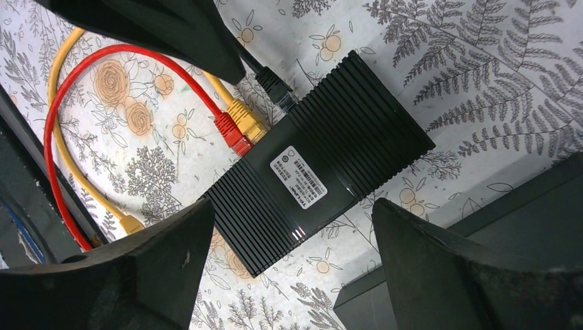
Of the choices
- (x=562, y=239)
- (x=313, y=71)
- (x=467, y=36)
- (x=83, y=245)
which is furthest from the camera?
(x=83, y=245)

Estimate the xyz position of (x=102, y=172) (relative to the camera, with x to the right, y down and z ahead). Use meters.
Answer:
(-0.178, 0.004, 0.273)

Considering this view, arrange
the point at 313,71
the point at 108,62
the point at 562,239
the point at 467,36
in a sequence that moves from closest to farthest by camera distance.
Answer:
1. the point at 562,239
2. the point at 467,36
3. the point at 313,71
4. the point at 108,62

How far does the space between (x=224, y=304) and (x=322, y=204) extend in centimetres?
13.8

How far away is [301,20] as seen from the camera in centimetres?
19.0

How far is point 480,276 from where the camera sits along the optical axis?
6.2cm

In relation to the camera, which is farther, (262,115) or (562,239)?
(262,115)

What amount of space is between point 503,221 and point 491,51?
0.292ft

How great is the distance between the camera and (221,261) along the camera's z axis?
241 mm

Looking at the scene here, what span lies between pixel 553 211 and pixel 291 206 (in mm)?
131

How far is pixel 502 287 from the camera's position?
5.6 cm

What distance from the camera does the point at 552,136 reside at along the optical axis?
0.504 ft

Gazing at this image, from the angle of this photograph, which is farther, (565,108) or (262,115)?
(262,115)

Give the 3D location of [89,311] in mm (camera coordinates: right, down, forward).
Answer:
(-42, 29, 60)

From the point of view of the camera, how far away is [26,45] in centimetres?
28.2

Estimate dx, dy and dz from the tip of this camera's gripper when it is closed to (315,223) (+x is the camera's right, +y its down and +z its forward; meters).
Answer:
(0.014, 0.015, 0.030)

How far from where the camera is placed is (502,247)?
0.146m

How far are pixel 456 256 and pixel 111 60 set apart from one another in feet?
0.936

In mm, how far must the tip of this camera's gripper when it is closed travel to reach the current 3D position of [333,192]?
33

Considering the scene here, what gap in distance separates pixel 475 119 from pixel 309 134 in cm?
9.3

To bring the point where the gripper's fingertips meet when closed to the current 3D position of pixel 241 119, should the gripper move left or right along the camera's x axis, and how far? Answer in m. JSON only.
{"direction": "left", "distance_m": 0.033}

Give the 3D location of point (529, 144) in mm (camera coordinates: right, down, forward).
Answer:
(126, -13, 158)

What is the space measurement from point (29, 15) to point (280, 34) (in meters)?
0.256

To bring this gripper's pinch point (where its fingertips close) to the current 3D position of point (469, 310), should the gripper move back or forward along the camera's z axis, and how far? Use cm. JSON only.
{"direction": "back", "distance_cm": 8.3}

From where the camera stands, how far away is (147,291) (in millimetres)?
83

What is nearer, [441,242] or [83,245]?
[441,242]

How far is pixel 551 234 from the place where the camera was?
0.139 meters
